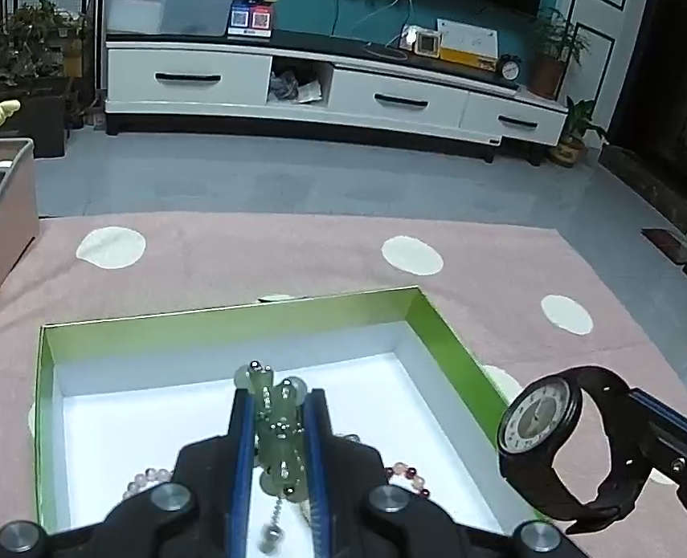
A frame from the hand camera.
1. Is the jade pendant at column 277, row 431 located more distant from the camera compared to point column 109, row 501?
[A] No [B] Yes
A
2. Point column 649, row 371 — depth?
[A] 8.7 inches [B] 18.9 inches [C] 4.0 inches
B
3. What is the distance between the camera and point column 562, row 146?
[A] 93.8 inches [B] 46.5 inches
A
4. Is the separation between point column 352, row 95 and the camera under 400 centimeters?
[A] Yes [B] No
A
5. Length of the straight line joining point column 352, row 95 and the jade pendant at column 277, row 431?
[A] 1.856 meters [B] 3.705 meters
A
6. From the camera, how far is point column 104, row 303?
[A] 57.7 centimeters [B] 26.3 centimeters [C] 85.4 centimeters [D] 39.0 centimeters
D
